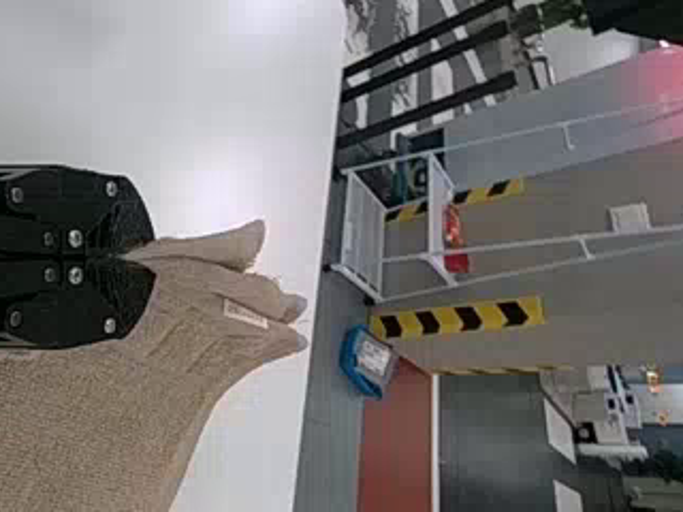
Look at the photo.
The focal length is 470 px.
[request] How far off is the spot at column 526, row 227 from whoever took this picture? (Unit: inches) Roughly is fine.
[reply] 83 in.
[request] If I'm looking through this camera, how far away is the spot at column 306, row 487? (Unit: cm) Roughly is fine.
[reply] 173 cm.
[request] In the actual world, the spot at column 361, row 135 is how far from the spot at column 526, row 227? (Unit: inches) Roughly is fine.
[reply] 34 in.
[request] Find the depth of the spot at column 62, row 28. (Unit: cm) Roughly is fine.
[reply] 32 cm.
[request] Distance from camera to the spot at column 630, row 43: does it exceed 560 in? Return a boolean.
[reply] False
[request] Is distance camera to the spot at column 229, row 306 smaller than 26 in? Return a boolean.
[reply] True
